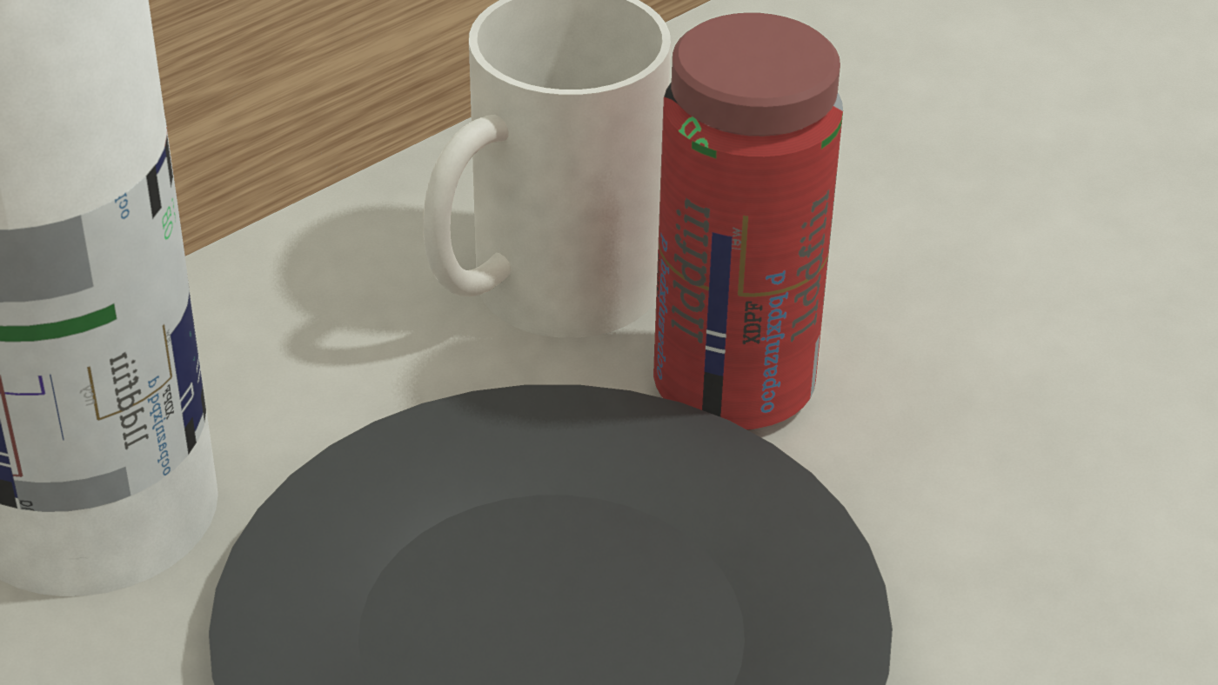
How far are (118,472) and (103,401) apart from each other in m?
0.031

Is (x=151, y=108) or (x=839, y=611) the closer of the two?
(x=151, y=108)

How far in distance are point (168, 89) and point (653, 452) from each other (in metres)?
1.423

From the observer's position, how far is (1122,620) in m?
0.732

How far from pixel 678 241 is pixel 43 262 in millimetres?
220

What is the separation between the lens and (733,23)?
0.738 metres

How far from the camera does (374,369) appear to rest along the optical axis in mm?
824

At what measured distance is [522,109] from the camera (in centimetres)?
77.5

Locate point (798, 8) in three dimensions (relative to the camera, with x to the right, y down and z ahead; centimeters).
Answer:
(8.9, -15.7, 102.4)

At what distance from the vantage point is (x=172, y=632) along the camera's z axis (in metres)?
0.722

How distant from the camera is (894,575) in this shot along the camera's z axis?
74.6 cm

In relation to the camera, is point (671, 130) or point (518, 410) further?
point (518, 410)

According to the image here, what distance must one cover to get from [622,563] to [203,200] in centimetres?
129.3

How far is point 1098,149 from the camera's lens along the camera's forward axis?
37.03 inches

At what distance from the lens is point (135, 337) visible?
679 millimetres

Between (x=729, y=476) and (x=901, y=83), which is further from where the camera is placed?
(x=901, y=83)

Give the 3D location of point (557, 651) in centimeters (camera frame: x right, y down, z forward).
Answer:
(-1.7, 10.1, 71.3)
